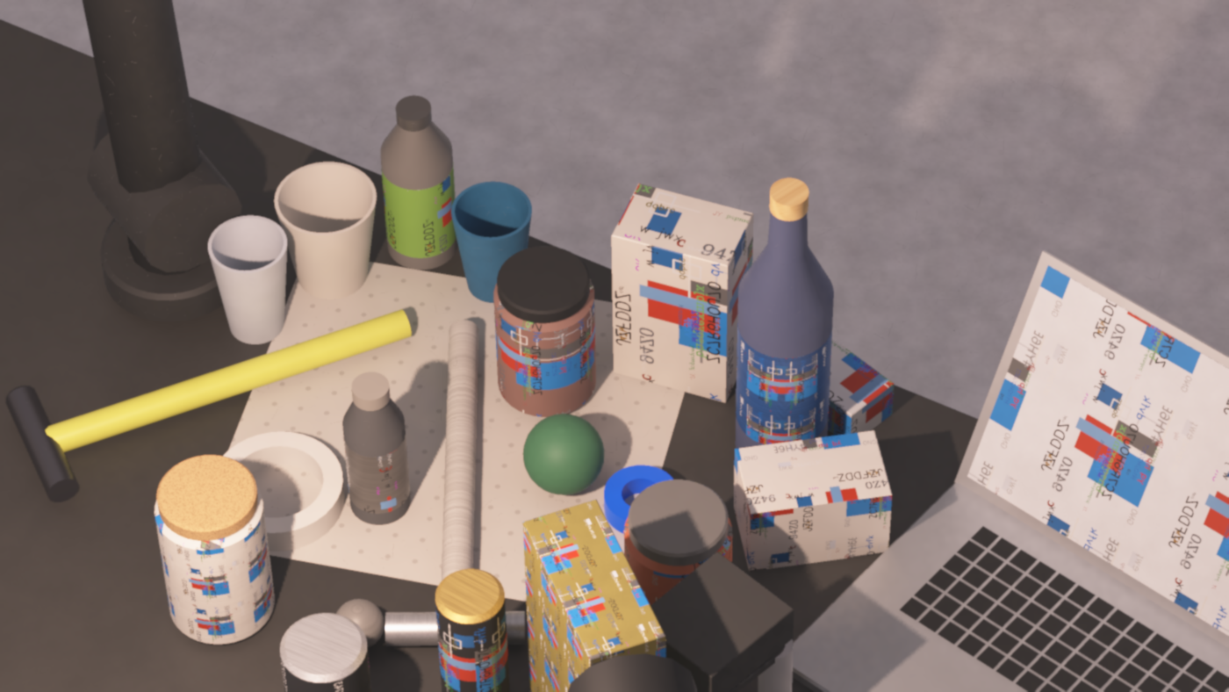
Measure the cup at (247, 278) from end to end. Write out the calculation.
Real size ≈ 10.9 cm
Edge pixels: (247, 216), (247, 342)
Size in the image = 342 − 216 = 126 px
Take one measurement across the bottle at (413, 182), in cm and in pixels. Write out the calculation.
Real size ≈ 6.0 cm
Edge pixels: (383, 185), (454, 180)
Size in the image = √((454 − 383)² + (185 − 180)²) = 71 px
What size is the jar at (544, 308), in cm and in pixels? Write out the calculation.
Real size ≈ 14.5 cm
Edge pixels: (542, 246), (548, 415)
Size in the image = √((548 − 542)² + (415 − 246)²) = 169 px
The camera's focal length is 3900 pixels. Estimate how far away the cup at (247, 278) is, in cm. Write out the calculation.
Depth = focal length × real size ÷ size in the image = 3900 × 10.9 ÷ 126 = 337.4 cm
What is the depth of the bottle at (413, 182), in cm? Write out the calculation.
Depth = focal length × real size ÷ size in the image = 3900 × 6.0 ÷ 71 = 329.6 cm
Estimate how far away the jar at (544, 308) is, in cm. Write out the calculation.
Depth = focal length × real size ÷ size in the image = 3900 × 14.5 ÷ 169 = 334.6 cm
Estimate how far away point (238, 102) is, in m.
4.771
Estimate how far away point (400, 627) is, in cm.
308.0
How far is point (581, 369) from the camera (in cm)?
322.3
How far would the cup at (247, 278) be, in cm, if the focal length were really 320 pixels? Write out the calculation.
Depth = focal length × real size ÷ size in the image = 320 × 10.9 ÷ 126 = 27.7 cm
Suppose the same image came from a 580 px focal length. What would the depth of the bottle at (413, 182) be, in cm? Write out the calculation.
Depth = focal length × real size ÷ size in the image = 580 × 6.0 ÷ 71 = 49.0 cm
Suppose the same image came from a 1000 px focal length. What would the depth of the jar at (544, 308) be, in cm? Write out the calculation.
Depth = focal length × real size ÷ size in the image = 1000 × 14.5 ÷ 169 = 85.8 cm
